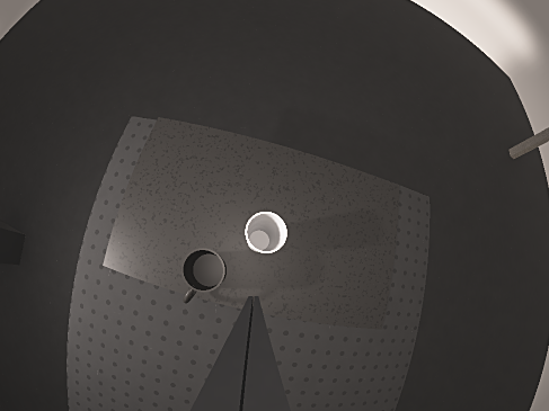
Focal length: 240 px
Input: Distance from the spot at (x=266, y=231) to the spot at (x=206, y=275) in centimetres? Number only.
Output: 15.2
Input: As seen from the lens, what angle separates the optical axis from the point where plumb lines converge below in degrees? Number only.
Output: 18
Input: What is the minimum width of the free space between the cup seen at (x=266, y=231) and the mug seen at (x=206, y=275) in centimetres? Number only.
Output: 5.1
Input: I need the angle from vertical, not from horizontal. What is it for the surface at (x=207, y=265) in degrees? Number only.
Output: 90
